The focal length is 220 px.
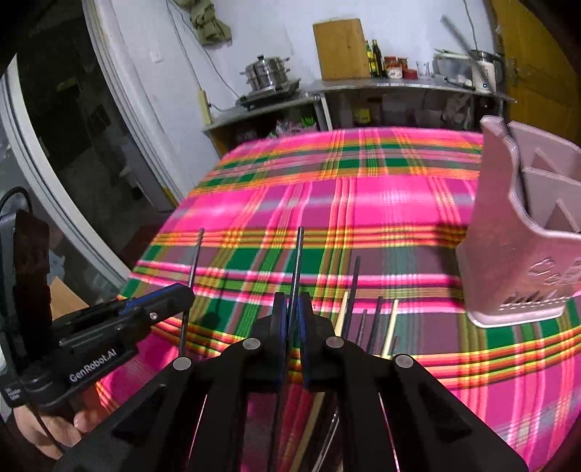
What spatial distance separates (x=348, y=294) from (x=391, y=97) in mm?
1424

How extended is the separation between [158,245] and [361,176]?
1.170 feet

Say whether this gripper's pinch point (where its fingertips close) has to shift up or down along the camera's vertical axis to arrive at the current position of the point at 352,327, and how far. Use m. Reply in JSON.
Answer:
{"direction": "down", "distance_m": 0.034}

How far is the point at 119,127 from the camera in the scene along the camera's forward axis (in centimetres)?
193.4

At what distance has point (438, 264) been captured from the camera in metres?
0.183

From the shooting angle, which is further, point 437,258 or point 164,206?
point 164,206

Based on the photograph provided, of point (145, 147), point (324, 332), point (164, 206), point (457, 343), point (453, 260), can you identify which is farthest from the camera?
point (164, 206)

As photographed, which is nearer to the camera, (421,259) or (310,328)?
(310,328)

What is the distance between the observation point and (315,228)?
0.267 m

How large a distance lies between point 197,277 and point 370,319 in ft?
0.690

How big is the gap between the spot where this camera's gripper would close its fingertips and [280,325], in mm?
39

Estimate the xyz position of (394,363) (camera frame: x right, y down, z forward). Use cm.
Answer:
(3.7, 4.2, 6.5)

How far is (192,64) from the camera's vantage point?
3.131ft

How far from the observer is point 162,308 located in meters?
0.130

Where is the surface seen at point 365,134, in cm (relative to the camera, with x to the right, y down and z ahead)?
(16.9, -24.4, 43.3)

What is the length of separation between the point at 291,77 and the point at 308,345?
1664 mm

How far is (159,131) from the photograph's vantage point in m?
0.939

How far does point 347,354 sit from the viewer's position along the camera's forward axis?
2.84 inches

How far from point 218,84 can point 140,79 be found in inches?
24.37

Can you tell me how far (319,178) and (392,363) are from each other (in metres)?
0.313

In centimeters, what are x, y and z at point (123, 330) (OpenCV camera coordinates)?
(-9.2, 4.8, 9.2)

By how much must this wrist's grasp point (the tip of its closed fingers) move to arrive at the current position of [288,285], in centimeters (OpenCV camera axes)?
(-0.2, 0.5, 9.4)

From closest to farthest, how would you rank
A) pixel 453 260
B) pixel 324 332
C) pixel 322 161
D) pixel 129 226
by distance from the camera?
pixel 324 332
pixel 453 260
pixel 322 161
pixel 129 226

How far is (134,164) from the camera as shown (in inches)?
59.21

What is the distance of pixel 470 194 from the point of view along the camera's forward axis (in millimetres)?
227

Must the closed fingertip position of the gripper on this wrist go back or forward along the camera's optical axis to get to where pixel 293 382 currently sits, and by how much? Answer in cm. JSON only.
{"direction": "forward", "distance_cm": 2.6}

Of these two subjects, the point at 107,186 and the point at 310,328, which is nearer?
the point at 310,328
